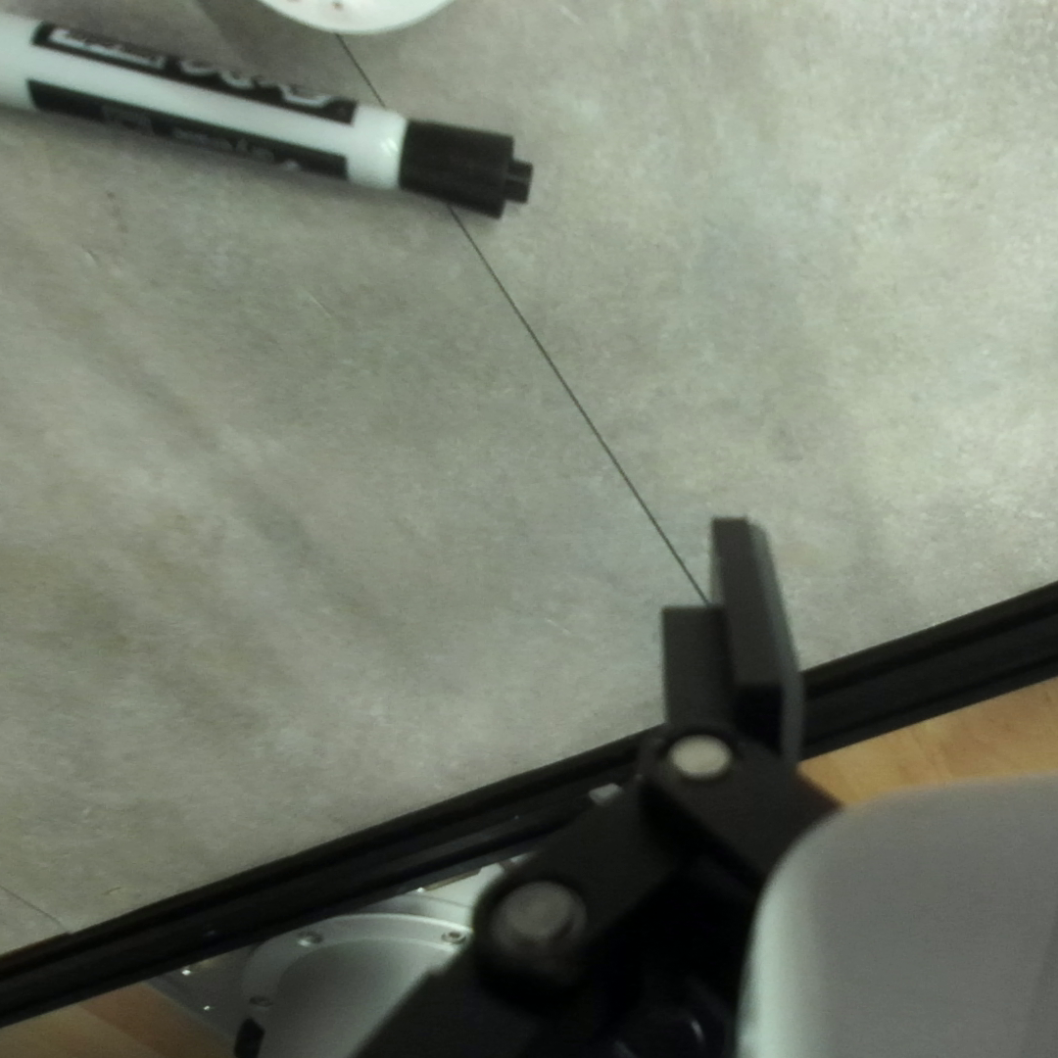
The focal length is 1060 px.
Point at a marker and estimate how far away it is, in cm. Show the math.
Location: (218, 111)
Edge pixels: (218, 150), (236, 74)
Size in the image = sqrt((236 - 218)**2 + (150 - 74)**2) = 78 px
Real size ~ 1.5 cm
Distance = focal length * real size / size in the image = 1060 * 1.5 / 78 = 20.4 cm
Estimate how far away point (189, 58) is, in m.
0.217
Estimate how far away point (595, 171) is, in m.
0.236
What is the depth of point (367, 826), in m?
0.364
